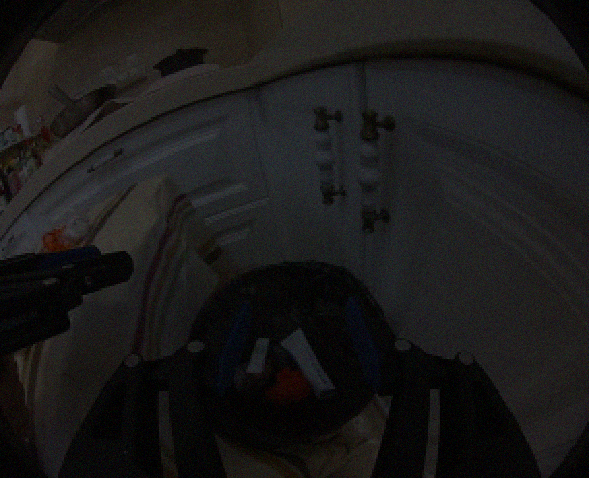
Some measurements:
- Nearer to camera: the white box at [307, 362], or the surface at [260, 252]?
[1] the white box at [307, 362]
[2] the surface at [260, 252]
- [1] the white box at [307, 362]
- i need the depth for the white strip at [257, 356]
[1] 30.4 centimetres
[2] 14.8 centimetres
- [1] 30.4 centimetres
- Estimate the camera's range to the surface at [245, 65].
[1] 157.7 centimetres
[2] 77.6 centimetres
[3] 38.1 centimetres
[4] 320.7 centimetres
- [3] 38.1 centimetres
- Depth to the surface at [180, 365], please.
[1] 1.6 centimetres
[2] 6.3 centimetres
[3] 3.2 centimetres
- [2] 6.3 centimetres
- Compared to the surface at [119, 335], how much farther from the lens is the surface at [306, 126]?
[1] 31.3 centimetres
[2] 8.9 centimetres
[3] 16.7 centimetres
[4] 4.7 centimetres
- [3] 16.7 centimetres
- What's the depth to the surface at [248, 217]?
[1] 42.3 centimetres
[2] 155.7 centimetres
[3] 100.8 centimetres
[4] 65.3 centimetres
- [4] 65.3 centimetres
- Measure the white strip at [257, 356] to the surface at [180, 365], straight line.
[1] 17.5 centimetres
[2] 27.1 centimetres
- [2] 27.1 centimetres
